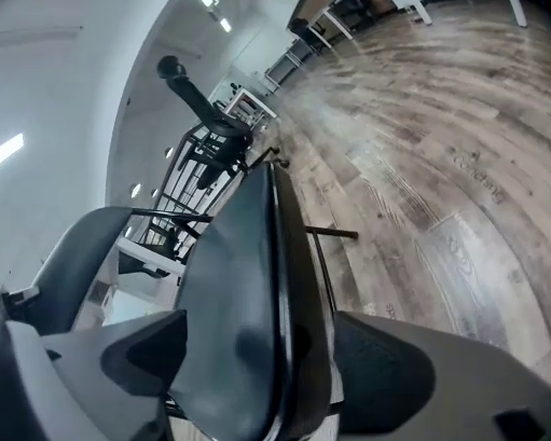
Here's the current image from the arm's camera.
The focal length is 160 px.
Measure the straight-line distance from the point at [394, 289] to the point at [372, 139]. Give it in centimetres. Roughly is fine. 66 cm.
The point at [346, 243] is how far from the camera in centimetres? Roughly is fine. 55 cm.
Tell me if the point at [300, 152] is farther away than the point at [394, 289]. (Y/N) Y.
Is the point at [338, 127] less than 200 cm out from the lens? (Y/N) Y.
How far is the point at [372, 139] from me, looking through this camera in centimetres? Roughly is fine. 69 cm.
